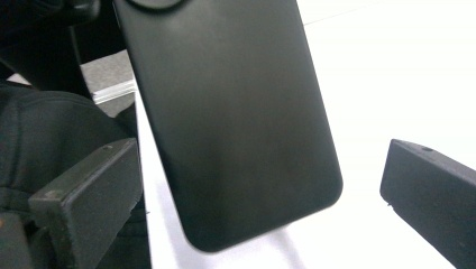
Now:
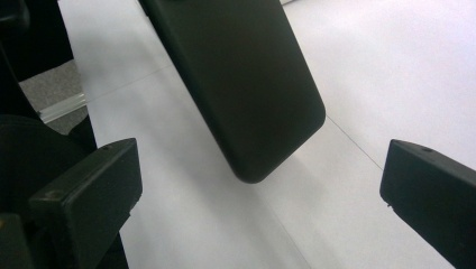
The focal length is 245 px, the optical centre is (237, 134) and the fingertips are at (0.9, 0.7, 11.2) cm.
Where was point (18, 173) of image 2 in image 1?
[69, 146]
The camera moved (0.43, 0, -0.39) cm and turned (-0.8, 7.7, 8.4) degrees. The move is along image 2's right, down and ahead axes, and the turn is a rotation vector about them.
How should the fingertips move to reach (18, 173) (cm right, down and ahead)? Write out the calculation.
Match in image 1: (69, 146)
Lens distortion: small
With the camera's turn undone = (69, 146) rotated by (0.8, -7.7, -8.4) degrees = (20, 173)
Disparity in x = 20 - 18 = 2 px, too small to triangulate
Estimated depth ~ 19.6 cm
Right of the camera ~ -17.7 cm
Down from the camera ~ 3.2 cm
Offset = (right, down, depth) - fingertips = (-17.7, 3.2, 19.6) - (0.9, 0.7, 11.2) = (-18.6, 2.5, 8.4) cm
Between the fingers? no
